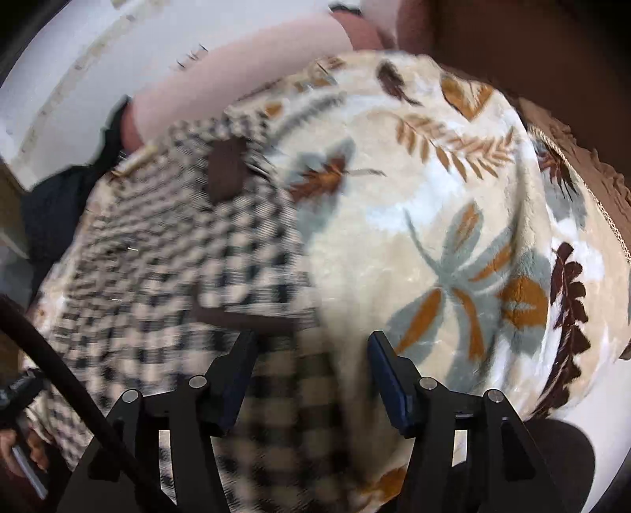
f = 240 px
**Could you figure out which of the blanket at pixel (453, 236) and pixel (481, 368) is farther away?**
The blanket at pixel (453, 236) is the more distant one.

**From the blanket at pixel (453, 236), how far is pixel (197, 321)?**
I'd say 19.5 centimeters.

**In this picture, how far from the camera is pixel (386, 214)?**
Depth: 17.5 centimeters.

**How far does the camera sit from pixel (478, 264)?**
It's roughly 13.1 centimeters from the lens.

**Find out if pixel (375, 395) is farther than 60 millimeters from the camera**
Yes.

